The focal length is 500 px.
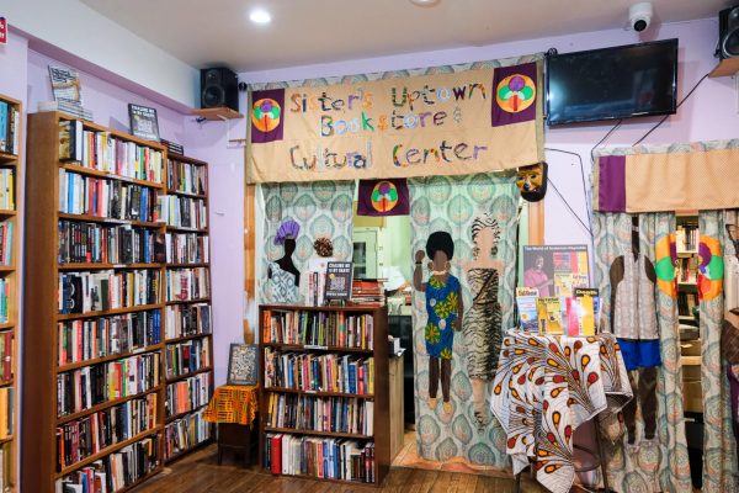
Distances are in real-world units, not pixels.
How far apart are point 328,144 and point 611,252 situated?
2.08 meters

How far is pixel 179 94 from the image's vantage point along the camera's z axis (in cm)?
382

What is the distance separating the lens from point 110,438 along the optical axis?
303 cm

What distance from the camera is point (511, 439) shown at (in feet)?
9.55

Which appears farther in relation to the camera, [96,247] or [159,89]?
[159,89]

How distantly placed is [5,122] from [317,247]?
2032 mm

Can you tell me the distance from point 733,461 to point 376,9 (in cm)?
347

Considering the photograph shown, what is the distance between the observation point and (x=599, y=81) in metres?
3.24

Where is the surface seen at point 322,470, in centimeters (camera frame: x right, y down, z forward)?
(-32, 150, 338)

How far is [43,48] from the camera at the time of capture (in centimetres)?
285

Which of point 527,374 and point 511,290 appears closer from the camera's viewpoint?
point 527,374

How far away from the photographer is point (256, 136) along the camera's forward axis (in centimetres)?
395

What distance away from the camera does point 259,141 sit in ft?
12.9

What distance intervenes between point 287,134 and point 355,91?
0.61 metres

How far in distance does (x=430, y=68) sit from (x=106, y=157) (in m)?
2.23

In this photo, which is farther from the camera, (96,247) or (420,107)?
(420,107)

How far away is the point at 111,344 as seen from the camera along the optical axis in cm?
306

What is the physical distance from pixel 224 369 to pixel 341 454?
1.25m

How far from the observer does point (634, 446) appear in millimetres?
3148

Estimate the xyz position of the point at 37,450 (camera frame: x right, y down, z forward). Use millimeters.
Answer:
(-1758, 1079, 2668)

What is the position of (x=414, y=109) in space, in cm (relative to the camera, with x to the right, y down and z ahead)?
(32, -98, 358)
